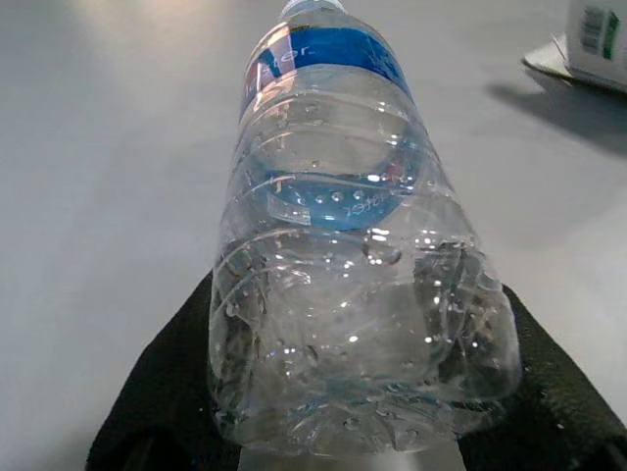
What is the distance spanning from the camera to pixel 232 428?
6.2 centimetres

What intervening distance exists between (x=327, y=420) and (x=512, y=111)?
168 mm

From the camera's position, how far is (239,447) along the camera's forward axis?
0.069 metres

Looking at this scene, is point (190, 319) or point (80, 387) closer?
point (190, 319)

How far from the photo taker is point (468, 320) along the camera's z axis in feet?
0.213

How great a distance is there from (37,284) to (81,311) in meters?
0.021

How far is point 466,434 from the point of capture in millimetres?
67

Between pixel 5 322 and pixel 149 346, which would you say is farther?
pixel 5 322

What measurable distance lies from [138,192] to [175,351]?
0.099 metres

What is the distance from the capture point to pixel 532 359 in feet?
0.210

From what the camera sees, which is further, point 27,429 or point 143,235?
point 143,235

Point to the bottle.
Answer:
[343, 246]

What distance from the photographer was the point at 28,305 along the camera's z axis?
116 millimetres

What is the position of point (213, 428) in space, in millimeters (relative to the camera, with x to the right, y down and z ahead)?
(-16, 31, 62)

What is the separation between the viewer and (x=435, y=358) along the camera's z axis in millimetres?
62

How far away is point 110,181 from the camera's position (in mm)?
154

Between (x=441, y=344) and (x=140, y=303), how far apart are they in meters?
0.088

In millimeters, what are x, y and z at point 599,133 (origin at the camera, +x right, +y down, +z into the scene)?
(121, -41, 163)
